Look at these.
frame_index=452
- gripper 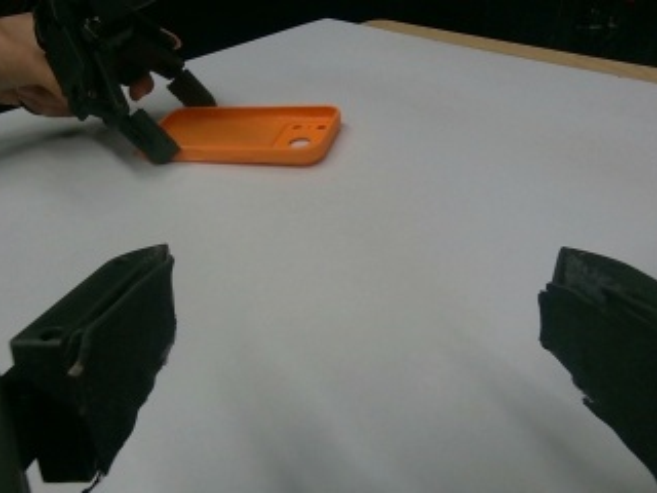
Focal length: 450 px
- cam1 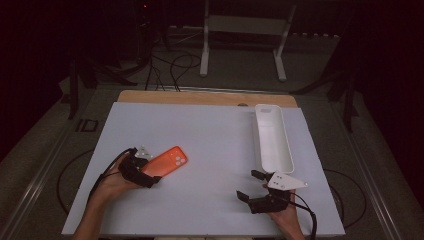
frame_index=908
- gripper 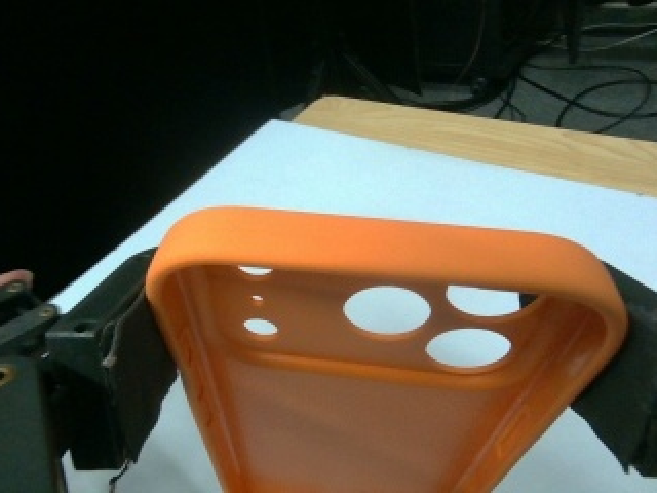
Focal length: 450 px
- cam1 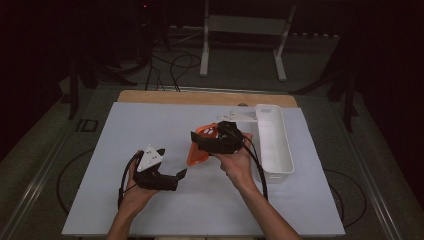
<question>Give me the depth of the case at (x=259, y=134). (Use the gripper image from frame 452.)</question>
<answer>About 35.0 centimetres.</answer>
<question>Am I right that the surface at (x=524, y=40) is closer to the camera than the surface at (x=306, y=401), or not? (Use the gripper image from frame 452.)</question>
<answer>No</answer>
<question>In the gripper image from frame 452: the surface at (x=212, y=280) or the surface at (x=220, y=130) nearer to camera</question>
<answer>It's the surface at (x=212, y=280).</answer>
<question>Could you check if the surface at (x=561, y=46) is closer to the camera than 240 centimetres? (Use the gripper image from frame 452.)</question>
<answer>Yes</answer>
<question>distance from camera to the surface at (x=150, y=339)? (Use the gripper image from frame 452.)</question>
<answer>7.8 centimetres from the camera.</answer>
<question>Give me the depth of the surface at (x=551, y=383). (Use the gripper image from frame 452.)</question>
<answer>I'd say 16.8 centimetres.</answer>
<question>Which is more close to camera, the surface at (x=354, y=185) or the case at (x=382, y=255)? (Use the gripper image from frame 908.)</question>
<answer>It's the case at (x=382, y=255).</answer>
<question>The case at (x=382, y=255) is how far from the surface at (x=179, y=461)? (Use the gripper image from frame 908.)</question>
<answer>Around 27.4 centimetres, point to point.</answer>
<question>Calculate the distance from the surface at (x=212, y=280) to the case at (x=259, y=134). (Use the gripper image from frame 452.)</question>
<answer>They're about 16.2 centimetres apart.</answer>
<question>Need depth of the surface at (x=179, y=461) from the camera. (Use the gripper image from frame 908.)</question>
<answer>Close to 28.0 centimetres.</answer>
